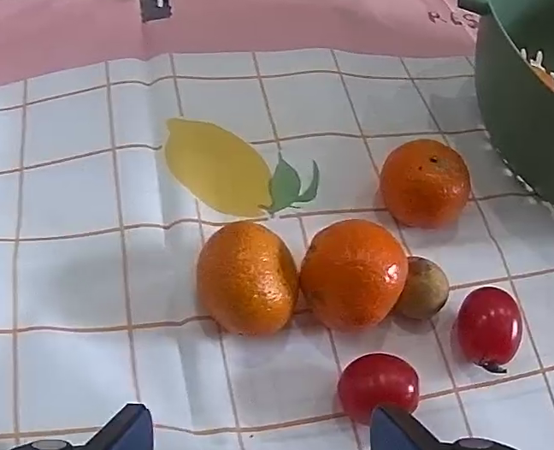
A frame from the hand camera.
Operator: I want to know how far the spot at (479, 225) is from the camera. Tell me briefly.
Robot: Close to 12.7 inches.
Operator: How far back from the lens is the spot at (255, 1)? Tell me briefly.
Robot: About 16.4 inches.
Operator: Range to the spot at (390, 256)? Tell me briefly.
Robot: Close to 10.2 inches.
Operator: From where this photo was taken, how far away is the spot at (222, 334)? Tell me briefly.
Robot: 10.5 inches from the camera.
Operator: Give me the range from the camera to the spot at (64, 210). Tell me briefly.
Robot: It's 11.5 inches away.
Operator: The spot at (384, 68) is less than 6 inches from camera, true?
Robot: no
Operator: need distance the spot at (479, 225) to the spot at (384, 68)
Tell me briefly.
Robot: That's roughly 5.0 inches.
